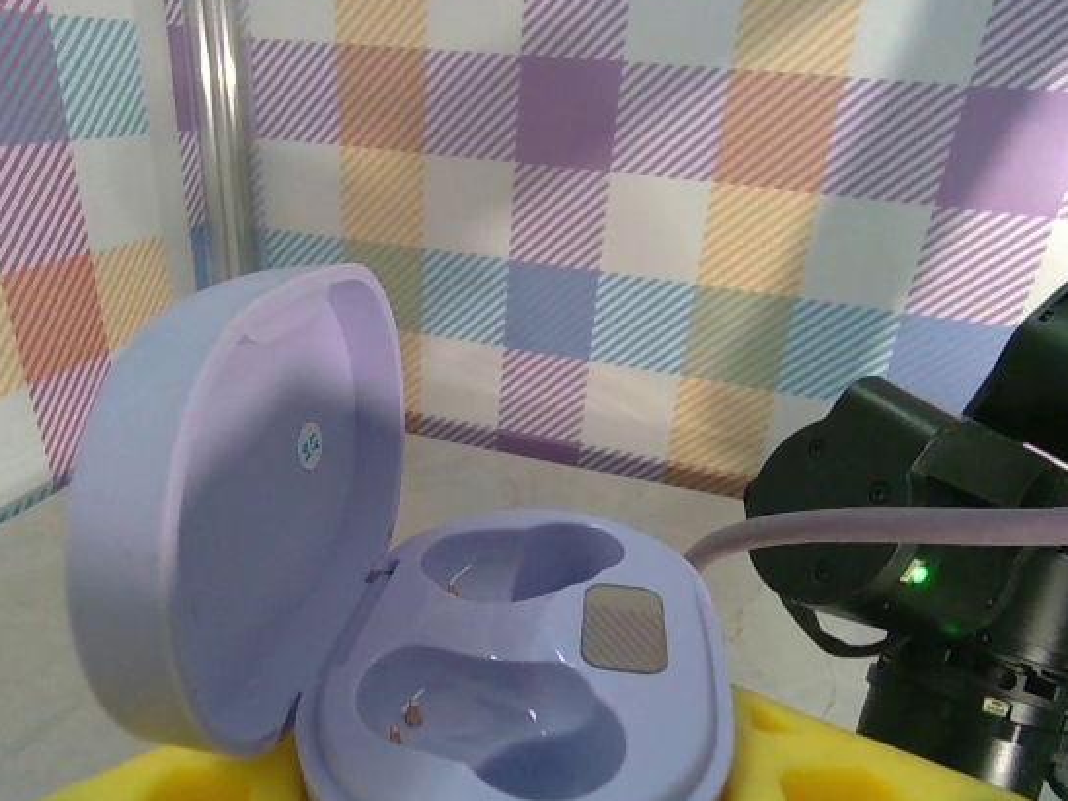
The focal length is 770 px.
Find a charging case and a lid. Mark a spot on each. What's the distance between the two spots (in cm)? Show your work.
Charging case: at (505, 755), depth ≈ 6.9 cm
Lid: at (234, 503), depth ≈ 7.3 cm
Difference across the image ≈ 3.4 cm
Depth difference = 7.3 - 6.9 = 0.4 cm
Straight-line distance = √(difference across the image² + depth difference²) = √(3.4² + 0.4²) = 3.4 cm
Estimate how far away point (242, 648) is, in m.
0.07
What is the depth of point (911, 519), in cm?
19.6
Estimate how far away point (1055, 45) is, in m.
0.55
